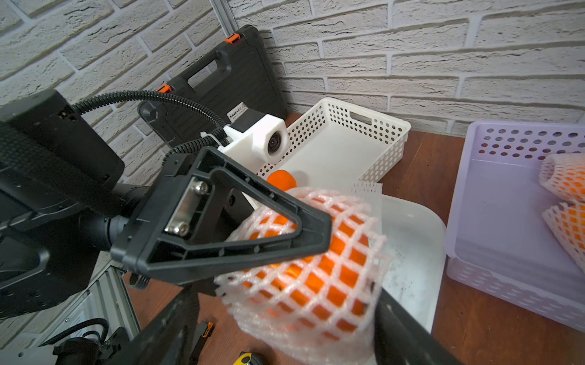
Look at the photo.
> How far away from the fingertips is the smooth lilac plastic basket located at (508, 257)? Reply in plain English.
Straight-line range from the fingertips to the smooth lilac plastic basket located at (508, 257): 38.4 cm.
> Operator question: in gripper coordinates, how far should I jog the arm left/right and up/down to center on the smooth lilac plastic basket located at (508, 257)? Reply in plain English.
In the gripper's frame, pointing the fingers straight at the smooth lilac plastic basket located at (508, 257) calls for a shift of 32.3 cm to the right and 13.7 cm down.
